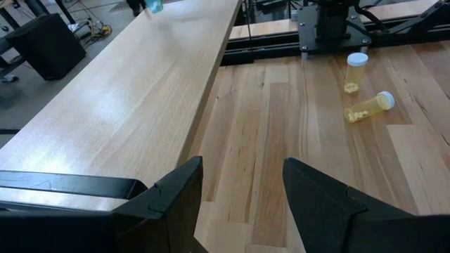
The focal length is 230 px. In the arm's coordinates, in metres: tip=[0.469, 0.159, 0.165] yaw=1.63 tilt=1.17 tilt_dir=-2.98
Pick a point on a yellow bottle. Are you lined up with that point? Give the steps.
Yellow bottle: at (380, 102)
Spot straight below the gripper: below the image
Gap right in the image: about 0.174 m
Gap up in the image: about 0.189 m
Image right, in the arm's axes = (cos(yaw), sin(yaw)) = (cos(1.63), sin(1.63)) = (-0.059, 0.998)
Image up, in the arm's axes = (-sin(yaw), cos(yaw)) = (-0.998, -0.059)
Move = gap right * image right + gap up * image up = 0.174 * (-0.059, 0.998) + 0.189 * (-0.998, -0.059) = (-0.199, 0.163) m
New position = tip + move = (0.469, 0.159) + (-0.199, 0.163) = (0.270, 0.322) m
Length of the move = sqrt((-0.199)^2 + 0.163^2) = 0.257 m
Lined up (within 0.02 m)? 0.257 >= 0.02, so no
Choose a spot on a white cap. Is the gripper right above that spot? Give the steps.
White cap: at (358, 58)
Spot straight below the gripper: below the image
Gap right in the image: about 0.159 m
Gap up in the image: about 0.240 m
Image right, in the arm's axes = (cos(yaw), sin(yaw)) = (cos(1.63), sin(1.63)) = (-0.059, 0.998)
Image up, in the arm's axes = (-sin(yaw), cos(yaw)) = (-0.998, -0.059)
Move = gap right * image right + gap up * image up = 0.159 * (-0.059, 0.998) + 0.240 * (-0.998, -0.059) = (-0.249, 0.145) m
New position = tip + move = (0.469, 0.159) + (-0.249, 0.145) = (0.220, 0.304) m
Length of the move = sqrt((-0.249)^2 + 0.145^2) = 0.288 m
Lined up (within 0.02 m)? 0.288 >= 0.02, so no
